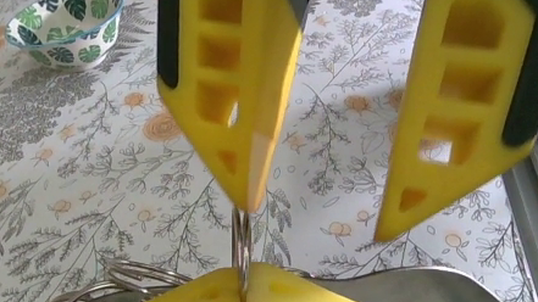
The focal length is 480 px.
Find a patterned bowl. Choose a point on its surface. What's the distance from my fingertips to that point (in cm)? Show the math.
Where the fingertips would meet: pixel (245, 290), depth ≈ 9.4 cm
Patterned bowl: pixel (43, 33), depth ≈ 52.0 cm
Forward = object depth - fingertip depth = 52.0 - 9.4 = 42.6 cm
Right of the fingertips ≈ -21.3 cm
Down from the fingertips ≈ -12.6 cm
Distance = √(forward² + right² + down²) = √(42.6² + (-21.3)² + (-12.6)²) = 49.3 cm
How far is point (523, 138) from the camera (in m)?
0.09
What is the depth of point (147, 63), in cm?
49.0
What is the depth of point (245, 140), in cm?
11.1
